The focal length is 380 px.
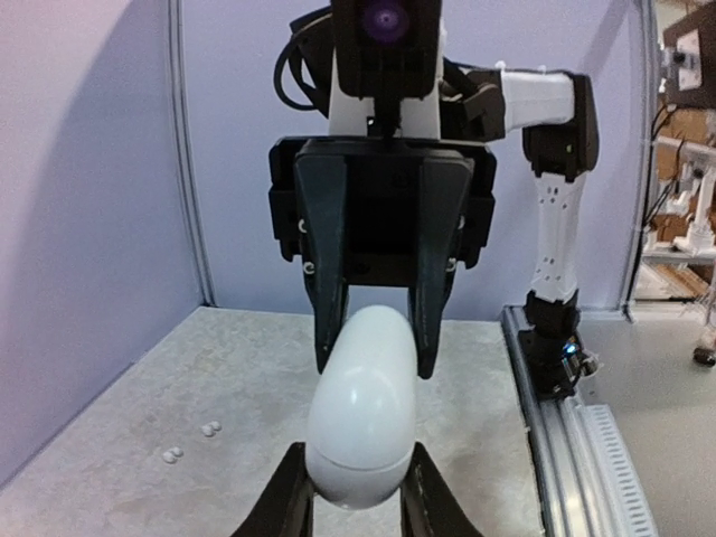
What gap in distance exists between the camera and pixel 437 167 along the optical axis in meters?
0.136

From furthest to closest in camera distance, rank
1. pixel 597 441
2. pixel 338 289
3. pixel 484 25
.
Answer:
pixel 484 25 > pixel 597 441 > pixel 338 289

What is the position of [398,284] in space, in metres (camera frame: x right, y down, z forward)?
(0.021, 0.010, 0.179)

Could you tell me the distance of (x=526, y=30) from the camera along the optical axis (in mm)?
589

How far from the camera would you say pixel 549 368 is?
55.3cm

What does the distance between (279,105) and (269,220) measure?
26.0 centimetres

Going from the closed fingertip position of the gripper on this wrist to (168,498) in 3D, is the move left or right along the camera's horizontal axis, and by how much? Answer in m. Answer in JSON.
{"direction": "left", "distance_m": 0.233}

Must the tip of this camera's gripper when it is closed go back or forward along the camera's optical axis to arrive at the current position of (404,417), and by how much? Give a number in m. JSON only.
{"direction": "back", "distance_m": 0.019}

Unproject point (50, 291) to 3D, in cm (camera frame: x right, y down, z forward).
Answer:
(-49.7, 4.6, 48.5)

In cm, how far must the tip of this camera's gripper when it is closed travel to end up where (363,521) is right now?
35.1

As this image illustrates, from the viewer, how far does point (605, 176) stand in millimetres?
650

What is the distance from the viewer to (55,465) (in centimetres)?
38.7

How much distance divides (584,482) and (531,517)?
8.8 centimetres

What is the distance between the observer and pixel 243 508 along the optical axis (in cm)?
37.1

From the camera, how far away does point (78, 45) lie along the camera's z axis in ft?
1.564

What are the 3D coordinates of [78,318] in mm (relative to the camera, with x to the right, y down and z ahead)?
(-484, 96, 543)

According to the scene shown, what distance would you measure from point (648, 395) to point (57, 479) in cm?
91.5

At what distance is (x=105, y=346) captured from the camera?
0.604 metres

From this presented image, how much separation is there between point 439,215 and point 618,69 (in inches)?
30.00

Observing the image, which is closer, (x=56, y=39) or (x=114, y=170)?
(x=56, y=39)

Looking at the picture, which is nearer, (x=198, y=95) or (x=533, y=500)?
(x=533, y=500)

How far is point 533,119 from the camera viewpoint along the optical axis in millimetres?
328

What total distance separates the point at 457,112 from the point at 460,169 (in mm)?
118

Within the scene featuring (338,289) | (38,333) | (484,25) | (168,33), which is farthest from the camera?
(168,33)

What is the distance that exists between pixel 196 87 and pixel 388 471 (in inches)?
36.23

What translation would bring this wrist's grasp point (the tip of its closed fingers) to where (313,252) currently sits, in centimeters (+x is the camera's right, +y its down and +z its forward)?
(-1.3, -5.6, 2.9)
